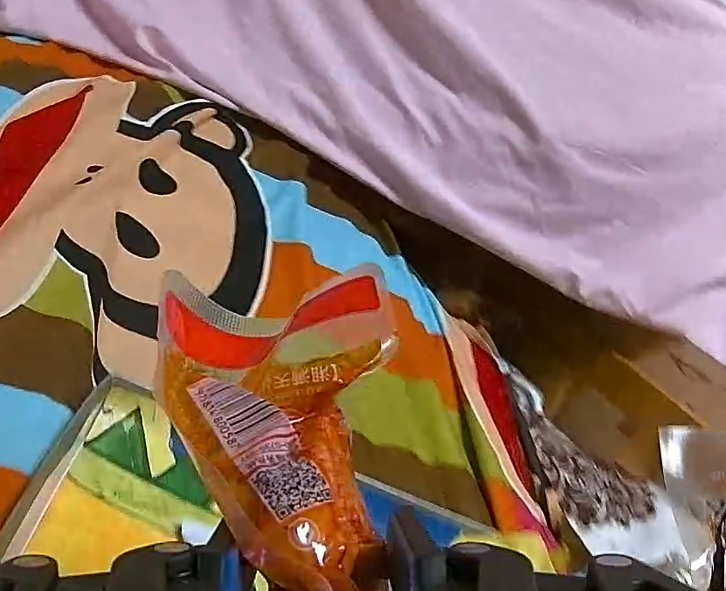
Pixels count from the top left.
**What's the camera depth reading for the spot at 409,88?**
~70.2cm

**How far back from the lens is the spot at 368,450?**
~49.6cm

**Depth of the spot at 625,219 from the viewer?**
~74.8cm

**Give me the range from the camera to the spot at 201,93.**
~63.4cm

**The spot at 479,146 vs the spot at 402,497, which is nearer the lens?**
The spot at 402,497

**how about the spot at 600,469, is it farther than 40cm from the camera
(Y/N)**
Y

